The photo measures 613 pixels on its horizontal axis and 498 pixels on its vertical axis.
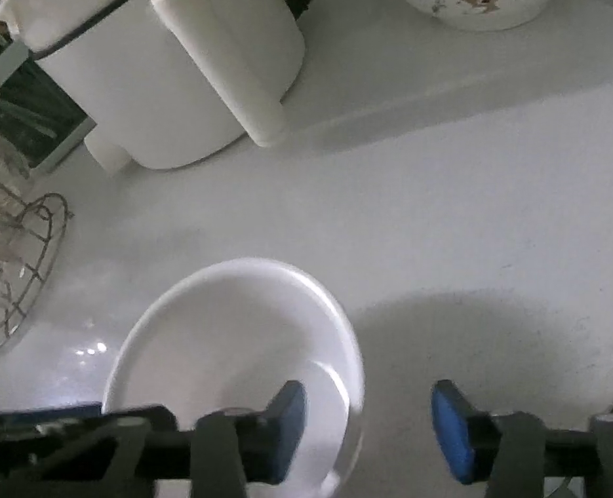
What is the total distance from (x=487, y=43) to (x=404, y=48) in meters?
0.06

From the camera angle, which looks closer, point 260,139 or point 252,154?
point 260,139

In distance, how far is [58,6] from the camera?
0.722 ft

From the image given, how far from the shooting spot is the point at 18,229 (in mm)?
360

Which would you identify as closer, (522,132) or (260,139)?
(522,132)

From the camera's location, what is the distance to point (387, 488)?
6.46 inches

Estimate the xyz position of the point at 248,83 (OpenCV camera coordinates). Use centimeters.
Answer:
(-3.1, -8.6, 24.2)

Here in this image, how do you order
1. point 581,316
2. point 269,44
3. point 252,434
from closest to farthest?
point 252,434 → point 581,316 → point 269,44

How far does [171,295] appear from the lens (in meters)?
0.19

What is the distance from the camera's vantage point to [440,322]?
0.19 metres

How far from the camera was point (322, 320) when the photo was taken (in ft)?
0.54

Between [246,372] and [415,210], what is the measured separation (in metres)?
0.11

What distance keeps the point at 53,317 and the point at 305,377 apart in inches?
9.35

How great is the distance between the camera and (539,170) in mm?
210

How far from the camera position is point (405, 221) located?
228 millimetres

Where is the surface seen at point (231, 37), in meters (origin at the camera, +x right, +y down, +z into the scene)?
(-0.040, -0.105, 0.224)

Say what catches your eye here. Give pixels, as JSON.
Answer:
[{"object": "white electric pot", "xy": [174, 47]}]

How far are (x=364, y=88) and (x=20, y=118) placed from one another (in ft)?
1.17
